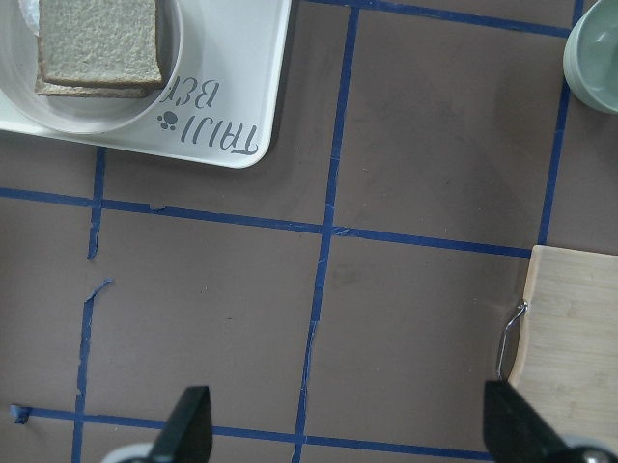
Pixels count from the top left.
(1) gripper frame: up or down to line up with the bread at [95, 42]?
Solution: up
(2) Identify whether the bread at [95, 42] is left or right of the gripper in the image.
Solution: left
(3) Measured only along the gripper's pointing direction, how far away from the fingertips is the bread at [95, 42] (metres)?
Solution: 0.276
